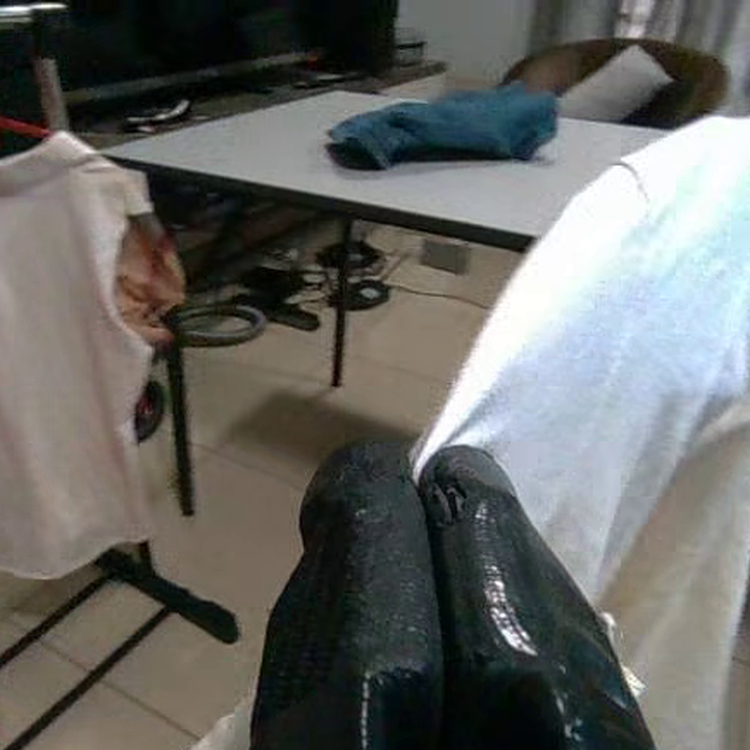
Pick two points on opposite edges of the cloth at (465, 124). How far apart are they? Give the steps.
Physical size ~ 33.3 cm
Endpoints: (329, 133), (555, 119)
Apparent size = sqrt((555 - 329)**2 + (133 - 119)**2) = 226 px
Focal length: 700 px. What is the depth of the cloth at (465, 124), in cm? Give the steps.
Distance from the camera = focal length * physical size / apparent size = 700 * 33.3 / 226 = 103.1 cm
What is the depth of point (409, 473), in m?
0.09
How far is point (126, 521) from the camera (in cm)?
104.2
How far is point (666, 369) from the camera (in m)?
0.14
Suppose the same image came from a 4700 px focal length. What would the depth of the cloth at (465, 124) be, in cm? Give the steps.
Distance from the camera = focal length * physical size / apparent size = 4700 * 33.3 / 226 = 692.5 cm
